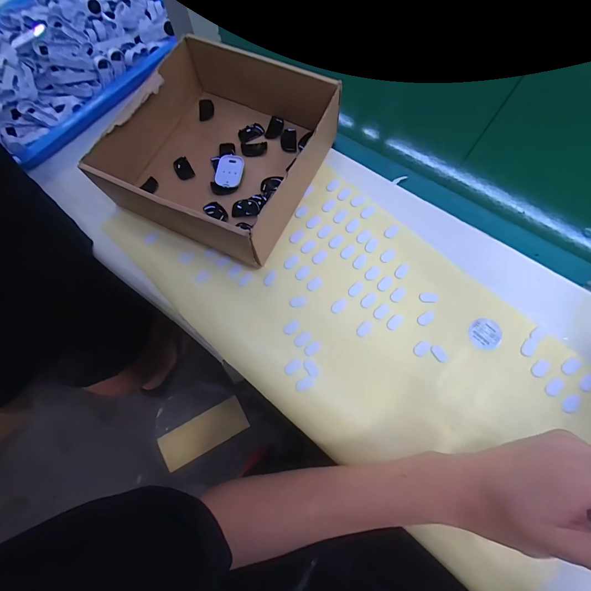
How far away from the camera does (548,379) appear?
306 millimetres

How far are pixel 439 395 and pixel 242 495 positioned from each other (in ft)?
0.659

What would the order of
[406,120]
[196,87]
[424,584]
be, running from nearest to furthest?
[424,584] → [196,87] → [406,120]

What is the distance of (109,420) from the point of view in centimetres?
104.3

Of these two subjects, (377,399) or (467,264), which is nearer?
(377,399)

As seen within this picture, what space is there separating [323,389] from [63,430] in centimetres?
104.4

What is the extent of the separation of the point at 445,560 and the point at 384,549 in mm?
103

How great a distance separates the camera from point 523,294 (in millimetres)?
333

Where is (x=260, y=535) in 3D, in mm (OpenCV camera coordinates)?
(-30, 206, 291)

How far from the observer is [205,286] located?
1.158 feet

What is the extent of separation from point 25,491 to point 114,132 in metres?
1.043

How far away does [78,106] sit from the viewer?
1.361 ft

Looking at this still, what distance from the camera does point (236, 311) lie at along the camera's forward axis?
343 mm

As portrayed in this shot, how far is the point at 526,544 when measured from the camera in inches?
7.40

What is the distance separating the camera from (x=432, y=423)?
0.304m

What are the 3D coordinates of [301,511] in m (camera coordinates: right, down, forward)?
(0.005, 0.182, 0.285)

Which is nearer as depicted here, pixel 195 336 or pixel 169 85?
pixel 195 336

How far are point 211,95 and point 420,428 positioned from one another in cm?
46.7

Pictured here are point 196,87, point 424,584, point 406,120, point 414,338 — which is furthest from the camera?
point 406,120

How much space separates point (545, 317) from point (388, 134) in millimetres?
1370

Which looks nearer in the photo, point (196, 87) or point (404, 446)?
point (404, 446)

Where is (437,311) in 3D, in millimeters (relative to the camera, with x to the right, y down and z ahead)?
(141, 16, 337)

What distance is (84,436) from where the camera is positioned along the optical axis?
1012mm
